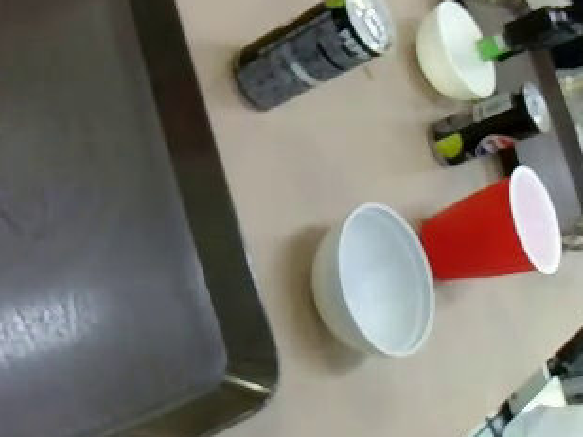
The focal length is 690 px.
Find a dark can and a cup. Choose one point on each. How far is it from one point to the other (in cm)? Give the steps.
Dark can: pixel (343, 33), depth ≈ 41.6 cm
Cup: pixel (504, 231), depth ≈ 54.3 cm
Gap across the image ≈ 17.9 cm
Depth gap = 54.3 - 41.6 = 12.7 cm
Distance = √(gap across the image² + depth gap²) = √(17.9² + 12.7²) = 21.9 cm
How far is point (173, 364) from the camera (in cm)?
39.4
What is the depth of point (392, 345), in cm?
51.2
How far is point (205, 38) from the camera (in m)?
0.48
